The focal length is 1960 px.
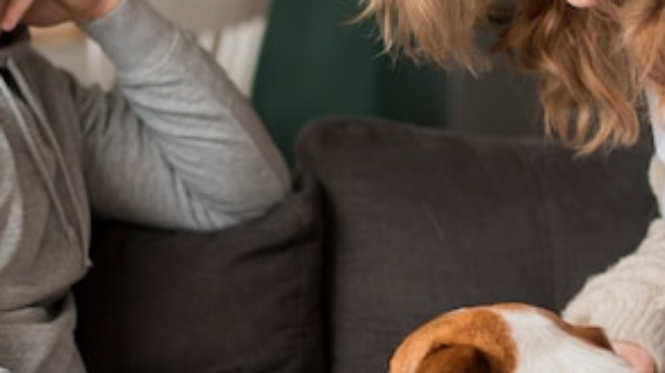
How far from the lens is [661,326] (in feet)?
7.32

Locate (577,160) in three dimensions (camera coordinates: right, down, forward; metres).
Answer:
(0.33, -0.04, 2.65)

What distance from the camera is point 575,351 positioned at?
173 centimetres

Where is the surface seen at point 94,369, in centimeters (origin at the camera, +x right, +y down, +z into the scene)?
(-30, 23, 244)

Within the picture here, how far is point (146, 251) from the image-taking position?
2.48 metres

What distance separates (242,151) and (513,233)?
388 mm

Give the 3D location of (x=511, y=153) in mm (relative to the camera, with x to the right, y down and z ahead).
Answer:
(243, -45, 2674)

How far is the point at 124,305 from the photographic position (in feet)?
8.05

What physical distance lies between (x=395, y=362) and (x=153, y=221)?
829 mm

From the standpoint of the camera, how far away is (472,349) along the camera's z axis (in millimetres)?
1641

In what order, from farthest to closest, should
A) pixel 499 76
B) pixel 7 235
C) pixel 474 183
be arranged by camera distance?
pixel 499 76, pixel 474 183, pixel 7 235

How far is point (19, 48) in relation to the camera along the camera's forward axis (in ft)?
7.65

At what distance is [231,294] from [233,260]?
0.14ft

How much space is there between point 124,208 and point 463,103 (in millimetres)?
1924

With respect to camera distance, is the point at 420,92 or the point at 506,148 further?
the point at 420,92

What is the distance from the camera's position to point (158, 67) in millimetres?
2411

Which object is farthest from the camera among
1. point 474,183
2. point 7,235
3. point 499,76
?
point 499,76

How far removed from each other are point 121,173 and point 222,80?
0.57ft

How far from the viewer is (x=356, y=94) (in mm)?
5188

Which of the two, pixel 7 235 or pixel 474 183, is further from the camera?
pixel 474 183

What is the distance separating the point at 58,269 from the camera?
2.25 m

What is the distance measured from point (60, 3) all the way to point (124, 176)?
237 millimetres
